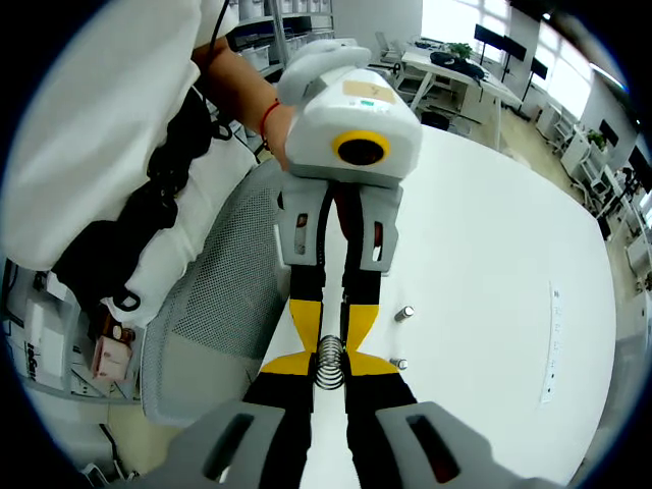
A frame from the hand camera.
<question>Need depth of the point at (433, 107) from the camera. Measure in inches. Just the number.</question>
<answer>79.5</answer>
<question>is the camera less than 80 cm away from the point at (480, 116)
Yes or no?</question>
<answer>no</answer>
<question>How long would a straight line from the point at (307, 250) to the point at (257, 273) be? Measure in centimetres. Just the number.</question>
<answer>24.0</answer>
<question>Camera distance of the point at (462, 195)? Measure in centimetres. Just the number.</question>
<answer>43.8</answer>
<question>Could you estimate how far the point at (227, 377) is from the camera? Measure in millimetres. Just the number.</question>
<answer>281</answer>
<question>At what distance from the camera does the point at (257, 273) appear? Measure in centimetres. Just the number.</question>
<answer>35.0</answer>
